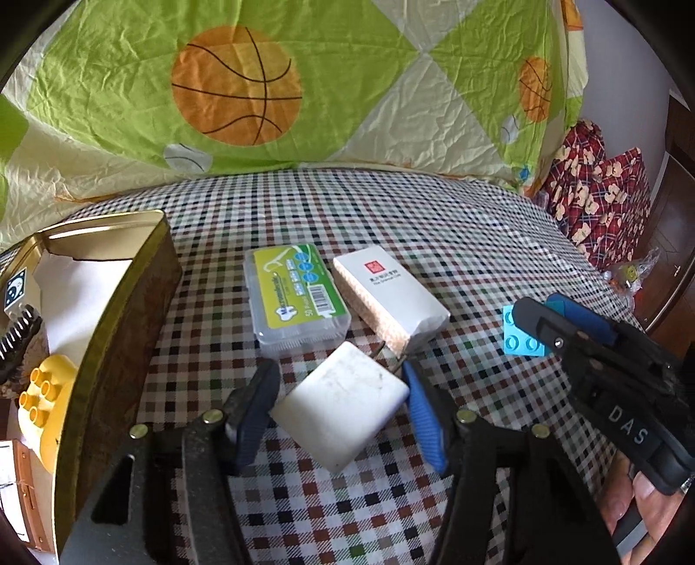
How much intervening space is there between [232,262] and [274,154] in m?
0.189

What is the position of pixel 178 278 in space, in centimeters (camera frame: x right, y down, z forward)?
(-12.2, -1.4, 17.5)

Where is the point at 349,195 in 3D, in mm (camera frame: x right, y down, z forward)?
(12, -123, 304)

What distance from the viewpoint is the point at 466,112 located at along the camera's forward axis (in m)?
0.324

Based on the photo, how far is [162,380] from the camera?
0.402 feet

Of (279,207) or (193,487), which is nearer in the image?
(193,487)

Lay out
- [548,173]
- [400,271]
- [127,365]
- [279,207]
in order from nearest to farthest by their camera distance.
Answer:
[127,365], [400,271], [279,207], [548,173]

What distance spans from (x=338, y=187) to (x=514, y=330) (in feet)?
0.880

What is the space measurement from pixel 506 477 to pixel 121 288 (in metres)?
0.236

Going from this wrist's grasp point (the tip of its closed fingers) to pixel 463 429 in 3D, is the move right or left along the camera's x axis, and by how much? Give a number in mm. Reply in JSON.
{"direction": "right", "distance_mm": 39}

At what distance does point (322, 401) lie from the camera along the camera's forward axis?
97mm

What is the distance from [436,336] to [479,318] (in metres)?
0.050

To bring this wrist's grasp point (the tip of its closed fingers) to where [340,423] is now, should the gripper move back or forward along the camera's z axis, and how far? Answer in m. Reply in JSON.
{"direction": "back", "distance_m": 0.039}

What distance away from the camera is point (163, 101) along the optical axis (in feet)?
0.607

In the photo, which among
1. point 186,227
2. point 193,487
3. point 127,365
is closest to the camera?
point 193,487

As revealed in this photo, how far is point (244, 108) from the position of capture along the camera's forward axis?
234 millimetres

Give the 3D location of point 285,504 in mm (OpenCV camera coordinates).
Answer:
(-25, 94, 92)

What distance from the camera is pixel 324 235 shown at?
9.48 inches

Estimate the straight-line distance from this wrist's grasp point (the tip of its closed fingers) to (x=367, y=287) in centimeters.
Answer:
5.5

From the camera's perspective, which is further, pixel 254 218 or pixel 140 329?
pixel 254 218

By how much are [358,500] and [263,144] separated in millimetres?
355

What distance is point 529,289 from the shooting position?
9.23 inches

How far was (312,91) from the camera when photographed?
0.247 m

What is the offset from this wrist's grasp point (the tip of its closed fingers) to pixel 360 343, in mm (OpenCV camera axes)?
(13, -6, 32)

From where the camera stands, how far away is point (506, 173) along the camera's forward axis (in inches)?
17.31

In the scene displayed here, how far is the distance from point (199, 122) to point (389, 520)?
38.1 centimetres

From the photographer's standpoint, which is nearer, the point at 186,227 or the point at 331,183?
the point at 186,227
